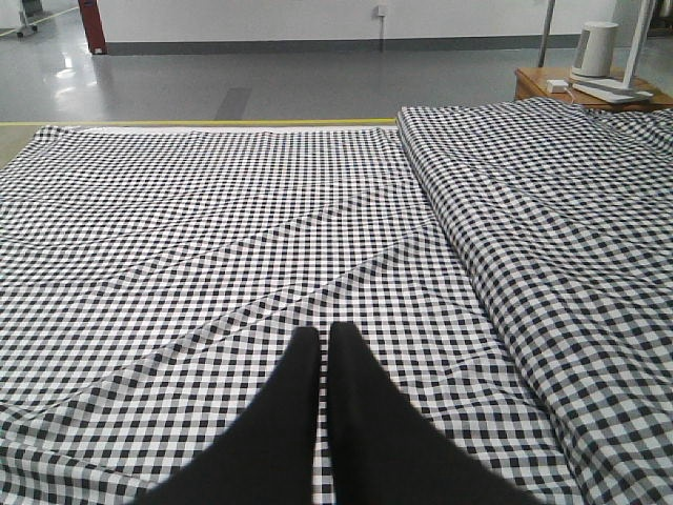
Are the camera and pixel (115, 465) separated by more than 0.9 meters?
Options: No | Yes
No

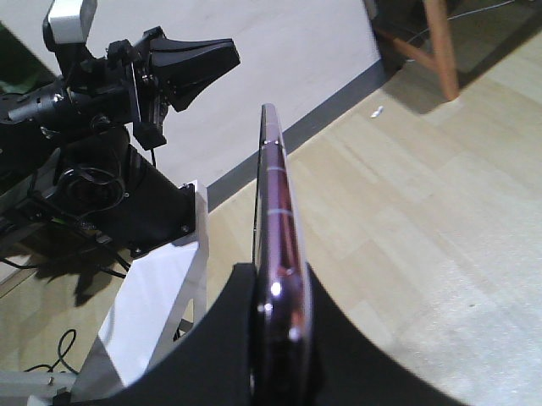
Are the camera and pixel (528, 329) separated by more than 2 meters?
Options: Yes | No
No

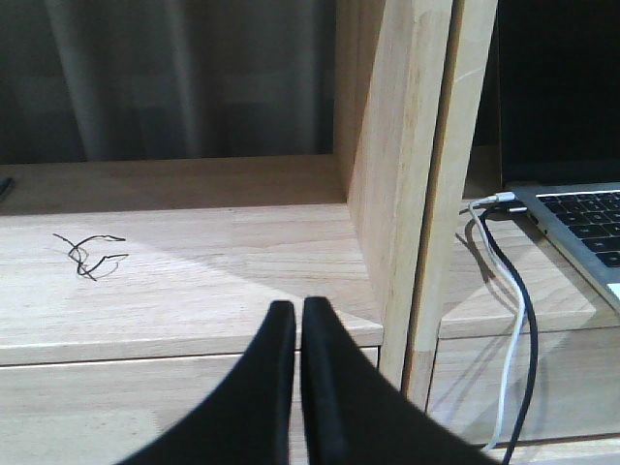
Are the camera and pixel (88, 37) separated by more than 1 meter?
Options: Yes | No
No

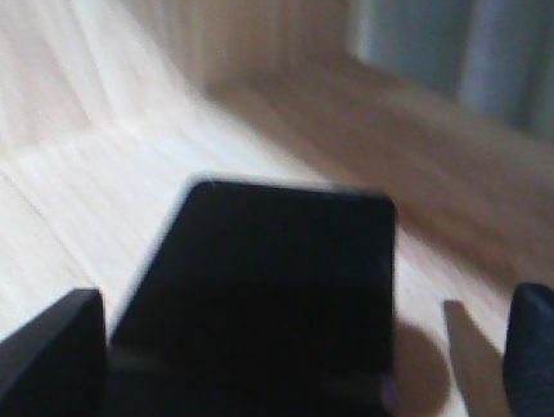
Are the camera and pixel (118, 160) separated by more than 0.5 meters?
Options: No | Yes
No

